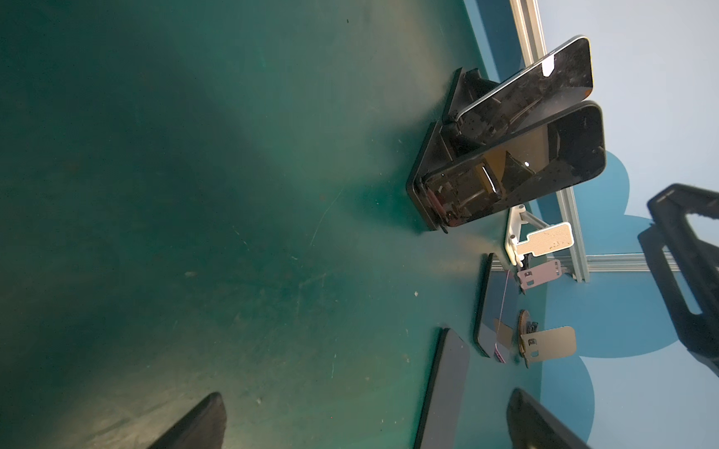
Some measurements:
[request] Could you tell me how far apart the surface at <539, 417> and the surface at <220, 278> really are? No need to be exact.
[reply] approximately 14 cm
[request] which of the surface at <360, 106> and the surface at <220, 278> does the camera see from farther away
[reply] the surface at <360, 106>
[request] Distance of the surface at <441, 197> from the lens? No need to be exact.
[reply] approximately 27 cm
[request] What is the depth value of the surface at <506, 434>? No need to be exact.
[reply] approximately 45 cm
[request] I'd like the distance from the camera to the surface at <539, 417>. No need to be exact.
[reply] approximately 7 cm
[request] How far back from the lens is the surface at <216, 53>? No need to be exact.
[reply] approximately 16 cm
[request] Could you estimate how far the surface at <219, 243> is from the camera? No need to be exact.
[reply] approximately 15 cm
